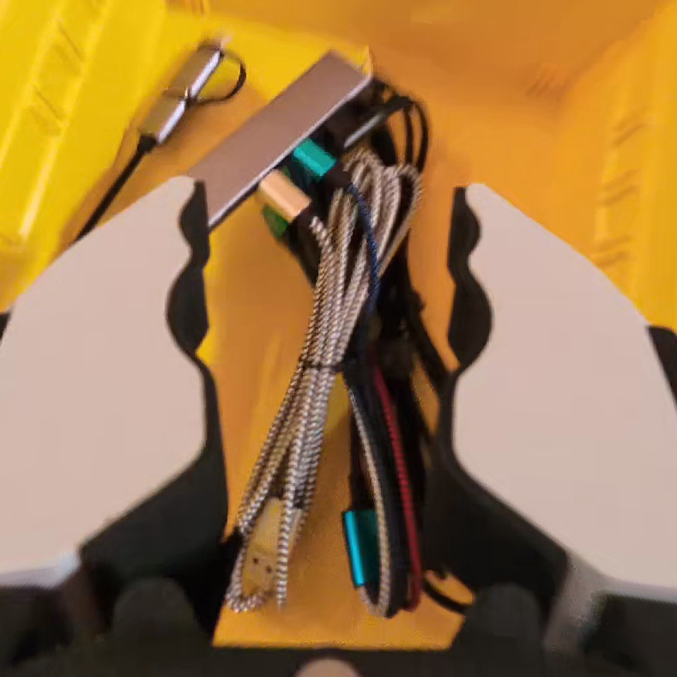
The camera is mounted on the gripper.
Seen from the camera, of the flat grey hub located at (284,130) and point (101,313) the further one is the flat grey hub located at (284,130).
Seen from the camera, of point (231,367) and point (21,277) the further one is point (231,367).
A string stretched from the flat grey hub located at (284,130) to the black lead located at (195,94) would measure 5.9 cm.
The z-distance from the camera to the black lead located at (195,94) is 27.4 cm.
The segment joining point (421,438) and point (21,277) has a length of 15.5 cm.
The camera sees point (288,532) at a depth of 24.6 cm.
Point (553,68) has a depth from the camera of 27.6 cm.
